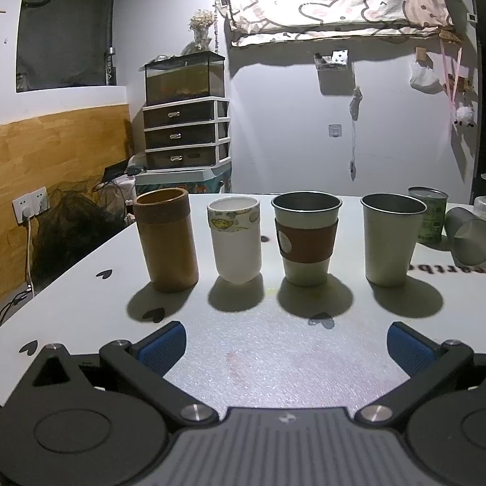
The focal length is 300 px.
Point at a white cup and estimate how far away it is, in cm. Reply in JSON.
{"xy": [233, 217], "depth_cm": 34.4}
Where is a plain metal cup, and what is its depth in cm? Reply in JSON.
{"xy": [471, 236], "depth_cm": 40.9}
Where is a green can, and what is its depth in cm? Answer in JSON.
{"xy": [435, 199], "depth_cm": 46.5}
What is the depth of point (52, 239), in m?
0.759
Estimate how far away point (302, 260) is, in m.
0.366
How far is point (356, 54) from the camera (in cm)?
107.0
